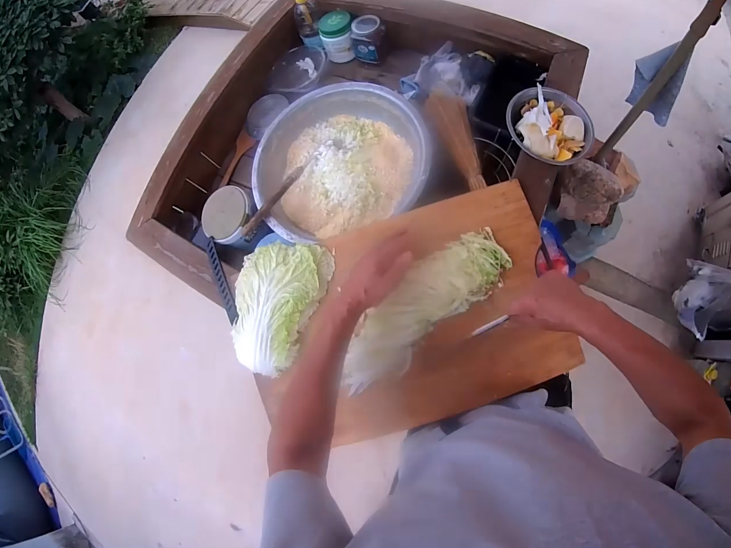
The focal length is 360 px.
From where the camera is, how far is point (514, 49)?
75.2 centimetres

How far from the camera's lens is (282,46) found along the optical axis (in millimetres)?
925

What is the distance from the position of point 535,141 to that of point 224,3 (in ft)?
9.78

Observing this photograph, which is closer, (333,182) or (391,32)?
(333,182)

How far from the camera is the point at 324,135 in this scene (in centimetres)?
82.8

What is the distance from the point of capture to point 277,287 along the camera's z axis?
0.62m

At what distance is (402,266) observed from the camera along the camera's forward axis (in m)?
0.52

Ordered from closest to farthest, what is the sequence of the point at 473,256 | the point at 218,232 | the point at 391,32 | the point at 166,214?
the point at 473,256
the point at 218,232
the point at 166,214
the point at 391,32

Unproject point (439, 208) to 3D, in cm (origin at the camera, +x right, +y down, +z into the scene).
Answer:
(13.1, -11.6, 61.6)

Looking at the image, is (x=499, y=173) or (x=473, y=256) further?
(x=499, y=173)

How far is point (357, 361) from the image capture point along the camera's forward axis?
600 millimetres

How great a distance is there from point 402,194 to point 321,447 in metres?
0.54

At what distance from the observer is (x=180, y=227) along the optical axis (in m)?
0.92

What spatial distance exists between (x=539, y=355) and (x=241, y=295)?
1.800 feet

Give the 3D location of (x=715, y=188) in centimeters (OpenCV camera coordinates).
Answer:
(210.5, -51.3, 133.0)

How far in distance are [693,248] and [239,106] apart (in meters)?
2.24

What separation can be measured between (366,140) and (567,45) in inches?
23.33

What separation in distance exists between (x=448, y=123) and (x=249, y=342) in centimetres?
63.8

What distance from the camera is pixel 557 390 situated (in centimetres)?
58.5

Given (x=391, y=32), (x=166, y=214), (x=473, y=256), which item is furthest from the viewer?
(x=391, y=32)

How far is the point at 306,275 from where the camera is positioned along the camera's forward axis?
0.62m

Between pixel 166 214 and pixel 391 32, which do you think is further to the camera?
pixel 391 32

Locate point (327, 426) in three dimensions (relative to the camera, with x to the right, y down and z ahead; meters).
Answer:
(-0.056, 0.193, 0.427)
